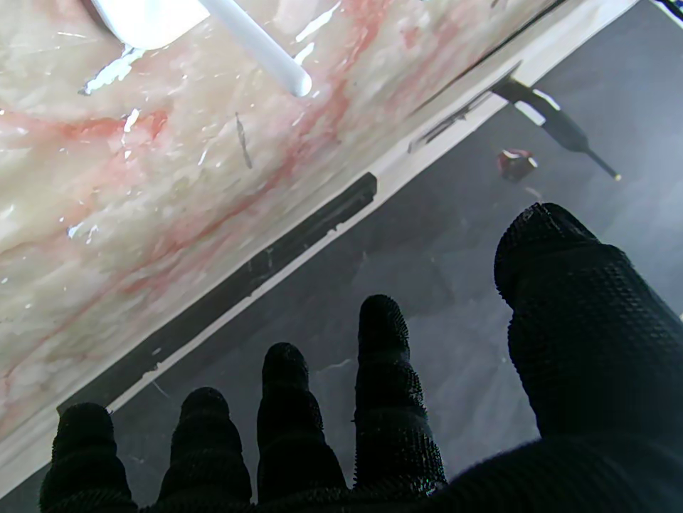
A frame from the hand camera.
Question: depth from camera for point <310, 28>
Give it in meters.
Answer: Its depth is about 0.298 meters.

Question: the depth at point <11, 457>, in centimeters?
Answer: 49.1 centimeters from the camera.

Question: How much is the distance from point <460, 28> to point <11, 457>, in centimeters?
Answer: About 85.6 centimeters apart.

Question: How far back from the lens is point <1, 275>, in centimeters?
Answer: Maybe 24.9 centimeters.

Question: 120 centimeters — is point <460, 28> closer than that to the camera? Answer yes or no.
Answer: Yes

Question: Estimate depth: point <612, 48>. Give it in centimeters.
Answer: Point <612, 48> sits about 77.5 centimeters away.

